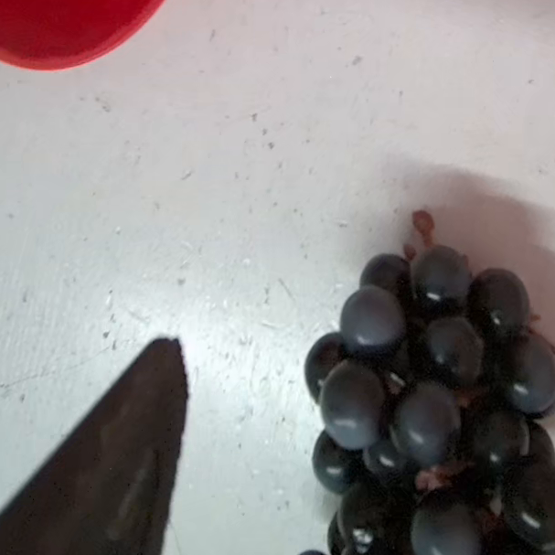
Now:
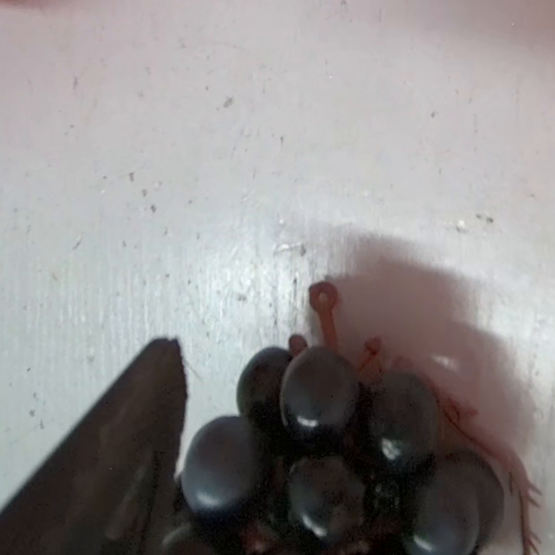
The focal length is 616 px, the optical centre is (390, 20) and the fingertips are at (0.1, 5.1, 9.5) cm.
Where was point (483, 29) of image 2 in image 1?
out of view
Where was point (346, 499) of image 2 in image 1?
[470, 350]
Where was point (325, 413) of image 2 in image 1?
[450, 288]
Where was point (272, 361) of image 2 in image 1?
[389, 262]
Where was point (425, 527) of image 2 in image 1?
[523, 377]
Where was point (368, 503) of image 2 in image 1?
[481, 358]
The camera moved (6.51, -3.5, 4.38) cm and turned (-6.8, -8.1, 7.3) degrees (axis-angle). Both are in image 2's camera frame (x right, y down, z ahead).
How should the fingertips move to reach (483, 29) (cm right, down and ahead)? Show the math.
Same point in image 1: out of view, so can't triangulate
Depth ~ 14.8 cm
Right of the camera = (x - centre x) * depth / focal length = (483 - 390) * 14.8 / 616 = 2.2 cm
Down from the camera = (y - centre y) * depth / focal length = (29 - 20) * 14.8 / 616 = 0.2 cm
Offset = (right, down, depth) - fingertips = (2.2, 0.2, 14.8) - (0.1, 5.1, 9.5) = (2.1, -4.9, 5.3) cm
Is that point where the fingertips would close? no
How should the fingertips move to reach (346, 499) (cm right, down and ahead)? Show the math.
Same point in image 1: (470, 350)
Lens distortion: small
Without the rotation = (470, 350) rotated by (6.8, 8.1, -7.3) degrees = (590, 252)
Parallax in y = 252 - 499 = -247 px
Pixels from centre = 252 - 20 = 232 px
Depth = (focal length * move down - pixels from centre * move ahead) / parallax = (616 * (-3.5) - 232 * 4.38) / (-247) = (-2156 - 1016.16) / (-247) = -3172.16 / (-247) = 12.8 cm
Right of the camera ~ -0.9 cm
Down from the camera ~ 9.3 cm
Offset = (right, down, depth) - fingertips = (-0.9, 9.3, 12.8) - (0.1, 5.1, 9.5) = (-1.0, 4.2, 3.3) cm
Is that point where the fingertips would close? no
